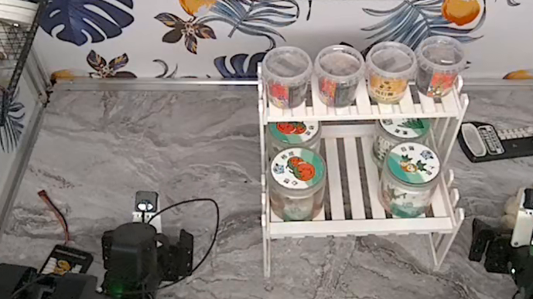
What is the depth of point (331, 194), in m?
0.909
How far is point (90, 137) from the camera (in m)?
1.153
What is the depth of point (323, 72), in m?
0.779
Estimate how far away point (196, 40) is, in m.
1.207
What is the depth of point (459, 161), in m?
1.122
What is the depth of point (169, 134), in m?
1.157
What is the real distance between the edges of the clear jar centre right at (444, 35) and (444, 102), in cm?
9.5
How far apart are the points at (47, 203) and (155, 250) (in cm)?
36.6
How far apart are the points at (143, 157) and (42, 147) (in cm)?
21.0
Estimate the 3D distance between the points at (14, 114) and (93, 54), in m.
0.203
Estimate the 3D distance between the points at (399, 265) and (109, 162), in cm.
57.7
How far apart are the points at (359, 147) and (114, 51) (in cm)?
59.0
